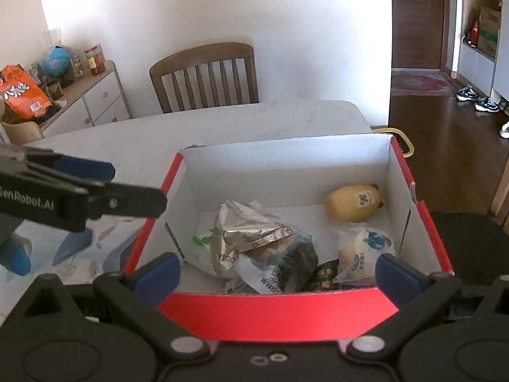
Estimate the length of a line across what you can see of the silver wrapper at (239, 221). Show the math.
Real span ≈ 6.0 cm
Opposite edges: (227, 201), (254, 248)
Span in pixels = √((254 - 227)² + (248 - 201)²) = 54 px
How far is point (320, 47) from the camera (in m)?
1.234
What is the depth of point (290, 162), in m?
0.396
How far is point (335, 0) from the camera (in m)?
1.094
